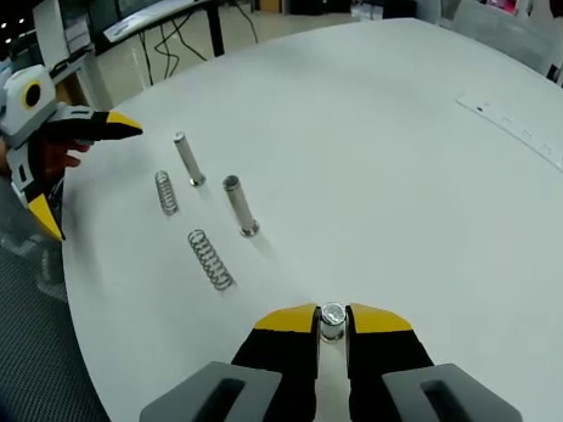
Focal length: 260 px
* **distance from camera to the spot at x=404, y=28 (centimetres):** 60.0
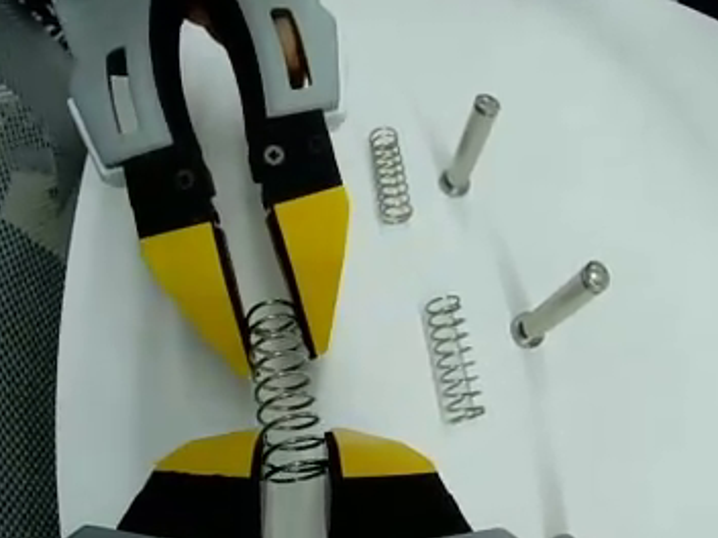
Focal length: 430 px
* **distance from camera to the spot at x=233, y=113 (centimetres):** 23.1
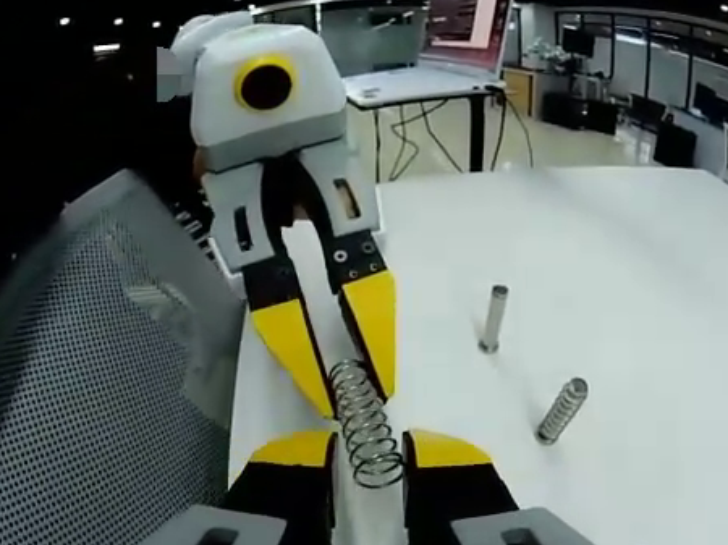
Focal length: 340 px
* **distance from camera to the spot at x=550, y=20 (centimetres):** 353.7
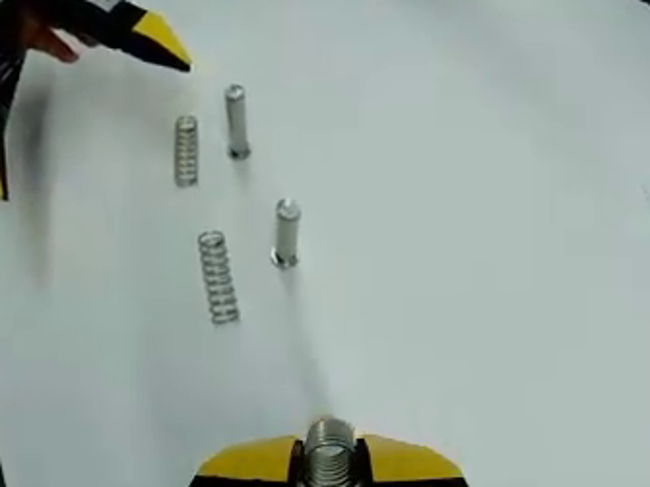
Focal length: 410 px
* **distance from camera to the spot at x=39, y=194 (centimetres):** 24.5
